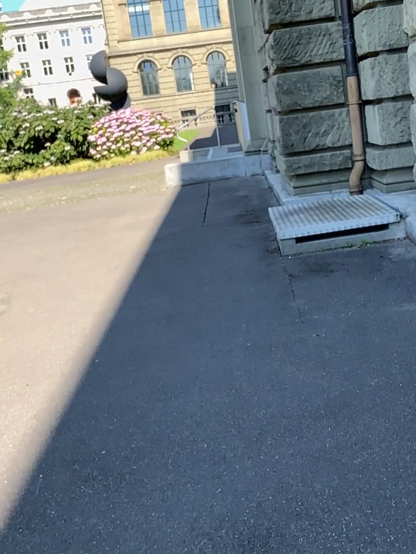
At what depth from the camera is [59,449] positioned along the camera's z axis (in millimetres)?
3696

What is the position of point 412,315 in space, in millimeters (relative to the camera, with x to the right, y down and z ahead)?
(1269, 243, 4754)

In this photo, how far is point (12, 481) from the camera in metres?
3.43

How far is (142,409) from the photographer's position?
3.98 meters

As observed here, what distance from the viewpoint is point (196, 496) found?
3.06 m

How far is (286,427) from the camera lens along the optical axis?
3.53 m

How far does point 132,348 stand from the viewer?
494 centimetres

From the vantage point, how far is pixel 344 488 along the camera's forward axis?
9.62 ft

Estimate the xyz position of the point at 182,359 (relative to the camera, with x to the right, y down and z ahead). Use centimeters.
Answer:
(-15, 48, 461)

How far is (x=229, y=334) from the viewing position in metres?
4.93

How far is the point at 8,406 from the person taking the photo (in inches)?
171
